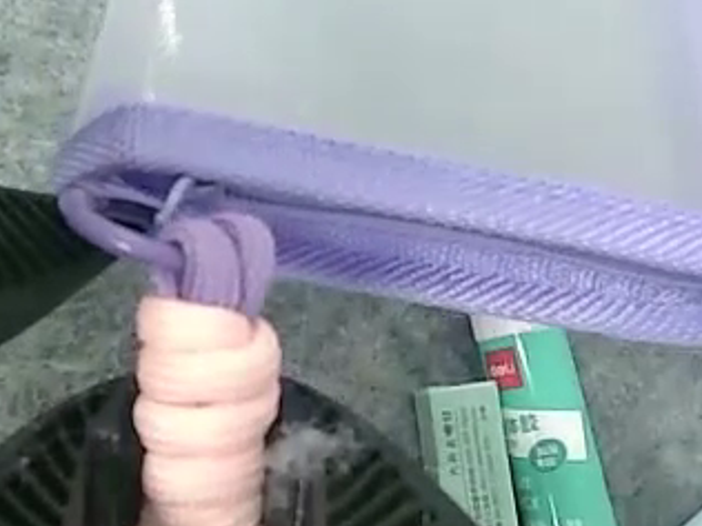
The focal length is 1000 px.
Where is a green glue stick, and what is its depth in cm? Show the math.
Position in the image: (560, 482)
Endpoints: (512, 469), (594, 447)
Size in pixels = sqrt((594 - 512)**2 + (469 - 447)**2) = 85 px
Actual size ~ 1.8 cm
Distance = focal length * actual size / size in pixels = 1000 * 1.8 / 85 = 21.2 cm
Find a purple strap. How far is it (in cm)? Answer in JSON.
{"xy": [229, 249], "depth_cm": 12.4}
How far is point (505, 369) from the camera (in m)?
0.23
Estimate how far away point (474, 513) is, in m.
0.22
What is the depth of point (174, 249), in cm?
12.5
